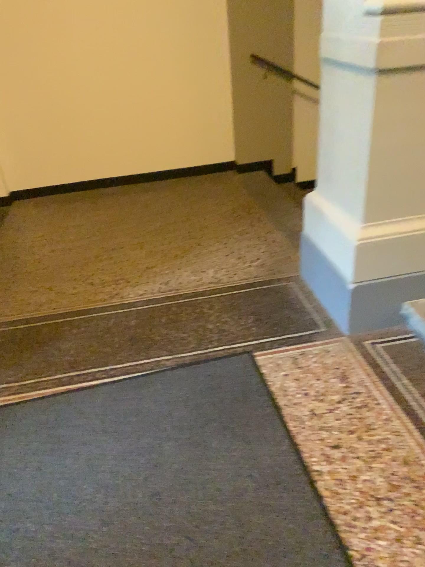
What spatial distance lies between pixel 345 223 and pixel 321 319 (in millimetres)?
508

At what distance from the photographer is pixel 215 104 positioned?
4375mm

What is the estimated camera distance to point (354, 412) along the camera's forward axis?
73.1 inches

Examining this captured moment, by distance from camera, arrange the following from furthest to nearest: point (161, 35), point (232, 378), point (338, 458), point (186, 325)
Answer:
point (161, 35) → point (186, 325) → point (232, 378) → point (338, 458)

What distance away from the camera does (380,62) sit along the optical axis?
5.78 feet

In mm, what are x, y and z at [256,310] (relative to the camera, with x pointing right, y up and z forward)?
(243, -176, 2535)

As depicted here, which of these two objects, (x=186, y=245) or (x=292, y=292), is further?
(x=186, y=245)

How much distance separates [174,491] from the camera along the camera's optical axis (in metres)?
1.62

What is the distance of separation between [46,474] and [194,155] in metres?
3.45

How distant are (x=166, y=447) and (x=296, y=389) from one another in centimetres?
59

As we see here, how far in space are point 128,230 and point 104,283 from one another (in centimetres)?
80

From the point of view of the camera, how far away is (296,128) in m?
4.57

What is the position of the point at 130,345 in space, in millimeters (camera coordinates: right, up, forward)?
(-406, -342, 2363)

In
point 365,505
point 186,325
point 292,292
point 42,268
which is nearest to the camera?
point 365,505

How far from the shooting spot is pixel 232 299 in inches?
105

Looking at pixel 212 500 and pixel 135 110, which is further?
pixel 135 110

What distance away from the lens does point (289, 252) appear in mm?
3082

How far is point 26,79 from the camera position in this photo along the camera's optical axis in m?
3.98

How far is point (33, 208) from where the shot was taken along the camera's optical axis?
4207 millimetres

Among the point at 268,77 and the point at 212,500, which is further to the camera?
the point at 268,77

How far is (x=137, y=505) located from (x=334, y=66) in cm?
200

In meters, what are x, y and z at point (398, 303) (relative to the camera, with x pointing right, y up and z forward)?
(0.89, -0.12, 2.26)

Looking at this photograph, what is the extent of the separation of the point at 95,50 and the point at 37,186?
1.32 meters
